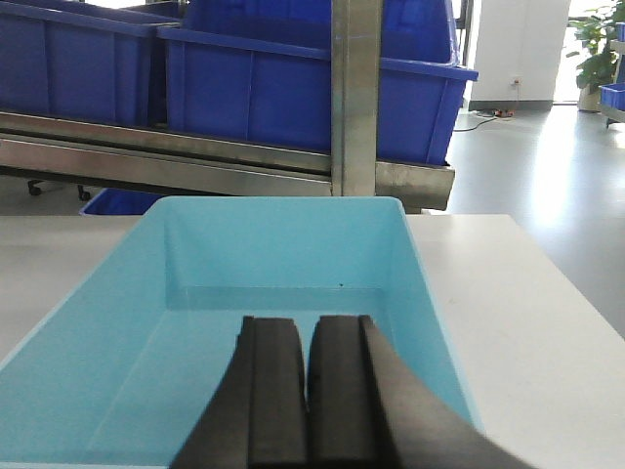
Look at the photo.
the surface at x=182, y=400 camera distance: 36.9 cm
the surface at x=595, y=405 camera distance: 37.2 cm
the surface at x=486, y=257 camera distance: 58.3 cm
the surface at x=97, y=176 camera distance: 70.8 cm
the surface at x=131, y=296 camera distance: 40.4 cm
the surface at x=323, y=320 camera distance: 11.0 cm
